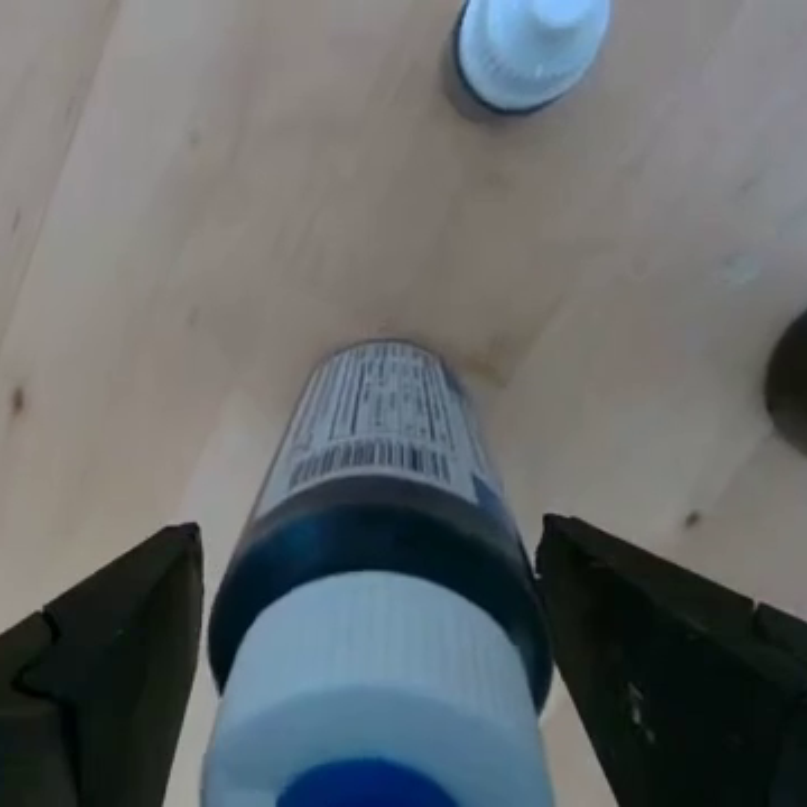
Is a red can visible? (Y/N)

N

Locate a white cap with one point.

column 377, row 669

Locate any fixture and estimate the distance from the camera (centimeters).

I can't spot any fixture.

